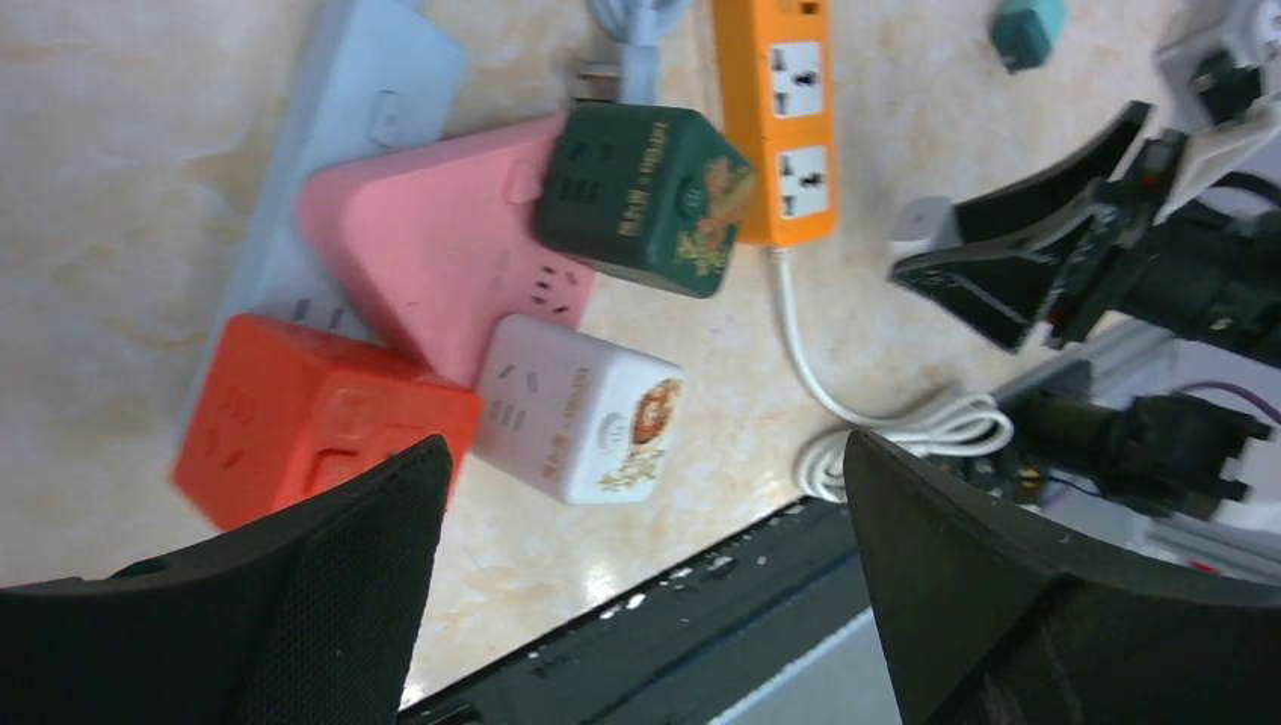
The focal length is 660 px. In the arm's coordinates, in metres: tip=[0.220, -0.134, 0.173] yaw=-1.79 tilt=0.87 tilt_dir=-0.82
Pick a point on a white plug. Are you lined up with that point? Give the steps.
White plug: pixel (580, 393)
Going straight down, the gripper lands at: (483, 369)
Gap right in the picture ≈ 0.019 m
Gap up in the picture ≈ -0.004 m
Picture right, in the arm's axes = (cos(yaw), sin(yaw)) = (cos(-1.79), sin(-1.79)) = (-0.217, -0.976)
Picture up, in the arm's axes = (-sin(yaw), cos(yaw)) = (0.976, -0.217)
Move = gap right * picture right + gap up * picture up = 0.019 * (-0.217, -0.976) + (-0.004) * (0.976, -0.217) = (-0.008, -0.018) m
Target = tip + move = (0.220, -0.134) + (-0.008, -0.018) = (0.212, -0.152) m
Distance to move = sqrt((-0.008)^2 + (-0.018)^2) = 0.01970 m
Lined up (within 0.02 m)? 0.01970 < 0.02, so yes
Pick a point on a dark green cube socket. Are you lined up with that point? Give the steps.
Dark green cube socket: pixel (647, 189)
Going straight down, the gripper lands at: (483, 369)
Gap right in the picture ≈ 0.043 m
Gap up in the picture ≈ 0.063 m
Picture right, in the arm's axes = (cos(yaw), sin(yaw)) = (cos(-1.79), sin(-1.79)) = (-0.217, -0.976)
Picture up, in the arm's axes = (-sin(yaw), cos(yaw)) = (0.976, -0.217)
Move = gap right * picture right + gap up * picture up = 0.043 * (-0.217, -0.976) + 0.063 * (0.976, -0.217) = (0.052, -0.056) m
Target = tip + move = (0.220, -0.134) + (0.052, -0.056) = (0.272, -0.190) m
Distance to move = sqrt(0.052^2 + (-0.056)^2) = 0.076 m
Lined up (within 0.02 m)? 0.076 >= 0.02, so no
